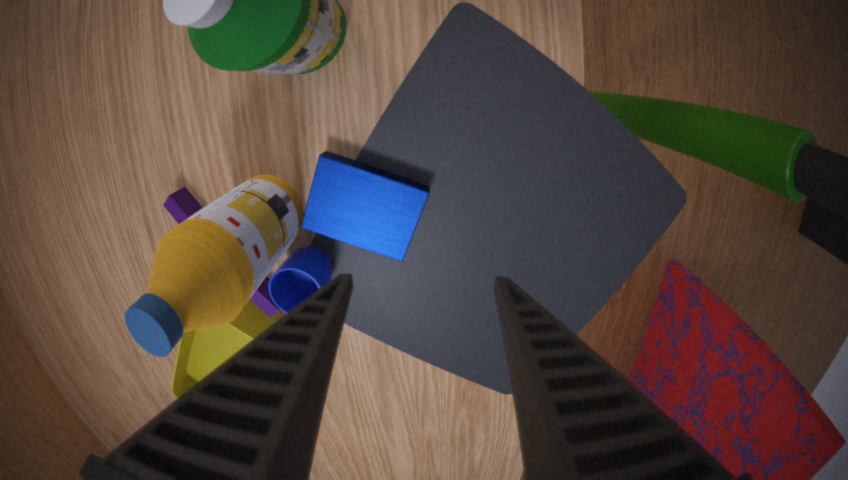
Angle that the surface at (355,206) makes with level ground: 0°
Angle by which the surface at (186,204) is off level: 89°
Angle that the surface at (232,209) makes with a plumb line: 0°
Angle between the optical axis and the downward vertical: 25°
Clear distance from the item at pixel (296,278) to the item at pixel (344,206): 2.2 centimetres
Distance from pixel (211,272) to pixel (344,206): 11.7 centimetres
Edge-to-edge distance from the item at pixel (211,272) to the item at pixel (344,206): 0.4 centimetres
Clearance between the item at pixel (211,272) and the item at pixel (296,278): 0.6 centimetres
